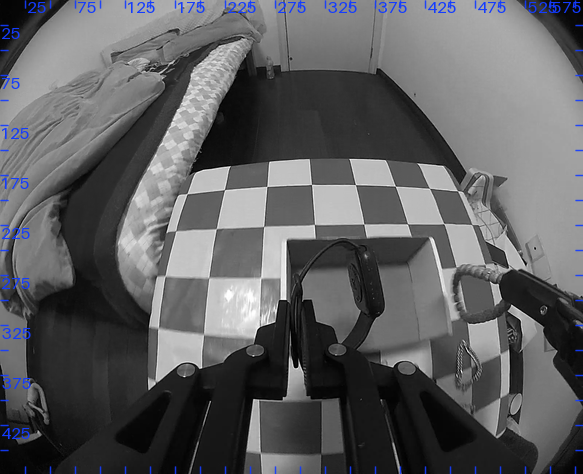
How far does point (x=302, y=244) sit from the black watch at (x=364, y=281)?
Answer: It comes to 147 millimetres.
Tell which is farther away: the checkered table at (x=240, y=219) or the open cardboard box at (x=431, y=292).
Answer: The more distant is the checkered table.
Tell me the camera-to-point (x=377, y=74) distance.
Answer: Maybe 1631 millimetres.
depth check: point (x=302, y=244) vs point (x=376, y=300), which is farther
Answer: That's point (x=302, y=244).
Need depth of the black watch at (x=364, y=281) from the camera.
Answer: It's 106 millimetres away.
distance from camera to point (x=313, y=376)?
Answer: I'd say 69 millimetres.
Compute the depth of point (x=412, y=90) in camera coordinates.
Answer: It's 1181 millimetres away.
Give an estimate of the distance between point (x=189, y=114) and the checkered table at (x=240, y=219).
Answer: It comes to 443 millimetres.
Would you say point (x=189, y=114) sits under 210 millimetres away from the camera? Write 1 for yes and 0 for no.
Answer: 0
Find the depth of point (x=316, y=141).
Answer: The depth is 1089 millimetres.
